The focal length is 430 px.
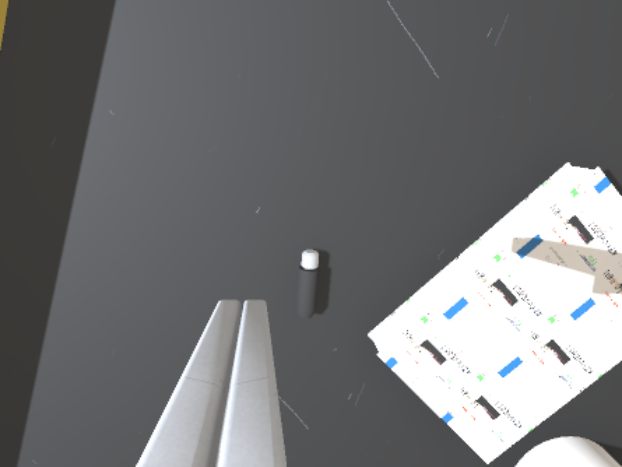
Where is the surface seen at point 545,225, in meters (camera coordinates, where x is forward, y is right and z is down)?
(0.341, 0.175, -0.007)

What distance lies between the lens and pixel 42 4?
0.923 ft

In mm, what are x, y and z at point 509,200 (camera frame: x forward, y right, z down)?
(367, 160, -28)

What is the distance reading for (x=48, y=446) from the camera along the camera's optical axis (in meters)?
0.378

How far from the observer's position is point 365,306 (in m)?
0.378

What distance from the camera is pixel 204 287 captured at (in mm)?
355

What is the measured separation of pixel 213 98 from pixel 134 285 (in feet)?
0.541

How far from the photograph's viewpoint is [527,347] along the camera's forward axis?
36.9 cm

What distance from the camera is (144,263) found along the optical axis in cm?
34.3

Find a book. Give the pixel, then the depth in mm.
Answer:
(534, 311), 360 mm

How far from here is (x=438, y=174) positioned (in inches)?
13.89

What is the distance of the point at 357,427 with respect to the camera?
41.0 cm
